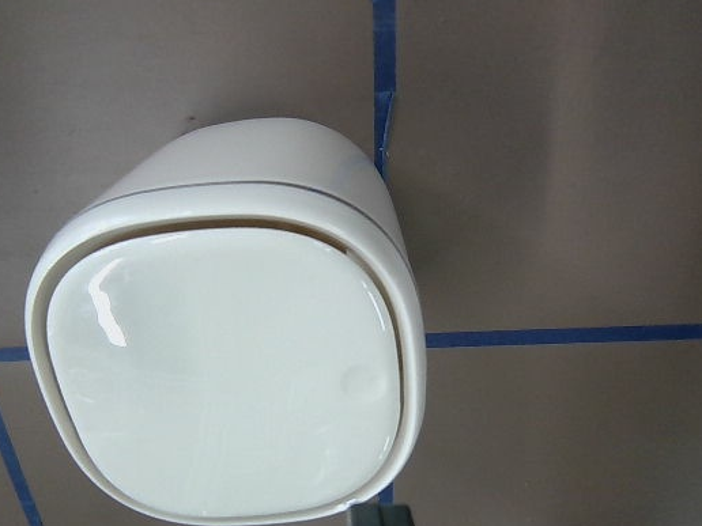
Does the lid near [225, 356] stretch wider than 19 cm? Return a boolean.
False
